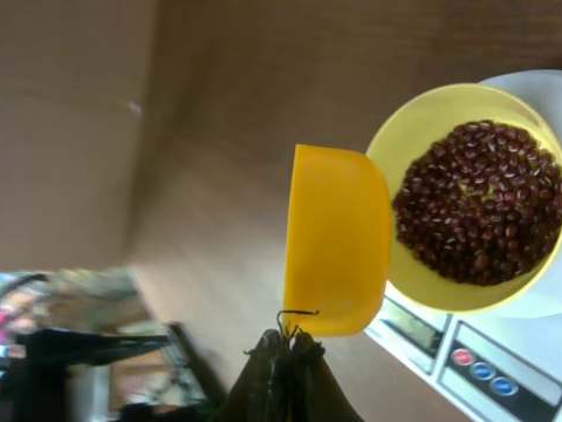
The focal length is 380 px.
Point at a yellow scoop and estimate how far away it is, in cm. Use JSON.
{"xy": [340, 215], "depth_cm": 11.0}
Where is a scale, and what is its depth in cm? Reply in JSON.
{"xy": [512, 359], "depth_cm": 23.1}
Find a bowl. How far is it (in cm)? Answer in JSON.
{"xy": [454, 104], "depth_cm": 21.2}
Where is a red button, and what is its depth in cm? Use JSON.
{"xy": [463, 356], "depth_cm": 25.7}
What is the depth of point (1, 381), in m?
0.229
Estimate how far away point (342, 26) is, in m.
0.379
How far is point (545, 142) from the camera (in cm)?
20.0
